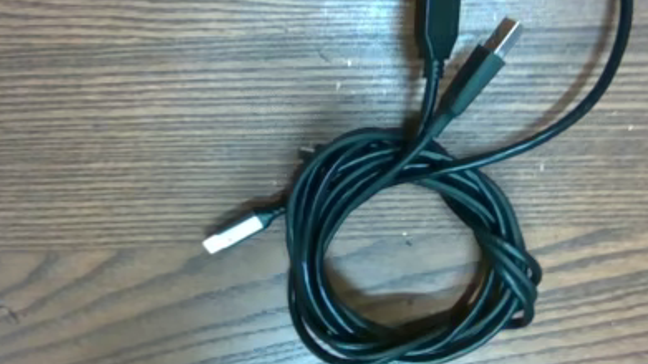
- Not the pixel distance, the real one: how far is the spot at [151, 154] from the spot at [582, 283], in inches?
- ~8.2 inches
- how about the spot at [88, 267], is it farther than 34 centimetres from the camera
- No
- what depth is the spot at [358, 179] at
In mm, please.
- ~230 millimetres
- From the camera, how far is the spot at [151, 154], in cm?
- ~24.4 centimetres
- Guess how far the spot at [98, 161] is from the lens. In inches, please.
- ~9.7 inches
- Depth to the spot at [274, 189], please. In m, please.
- ~0.246 metres
